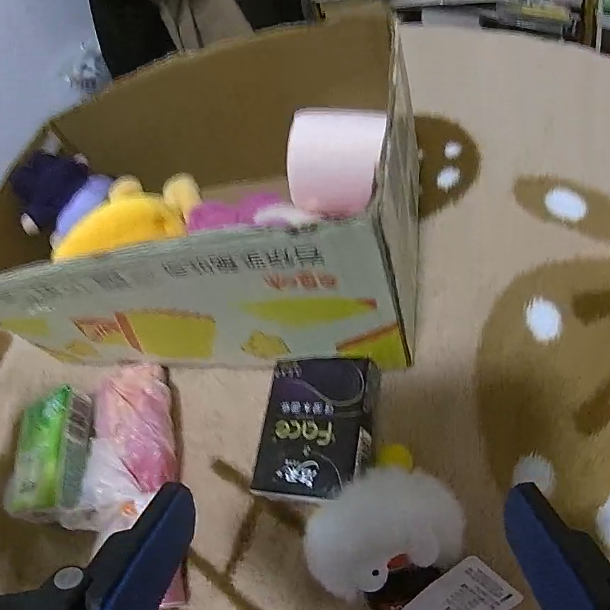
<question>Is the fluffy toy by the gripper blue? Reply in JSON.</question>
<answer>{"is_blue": false, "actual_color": "white"}</answer>
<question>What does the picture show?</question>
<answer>A gripper is over a patterned beige rug with a fluffy toy and some packets on it, next to an open cardboard box holding soft toys and a roll.</answer>
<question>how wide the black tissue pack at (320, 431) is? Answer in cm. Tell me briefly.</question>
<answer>About 4.9cm, judging by the image.</answer>
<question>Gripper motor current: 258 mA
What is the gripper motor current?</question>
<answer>258 mA</answer>
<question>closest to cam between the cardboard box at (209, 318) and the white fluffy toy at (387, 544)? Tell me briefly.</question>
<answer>The white fluffy toy is in front.</answer>
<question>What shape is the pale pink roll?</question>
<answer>Cylindrical</answer>
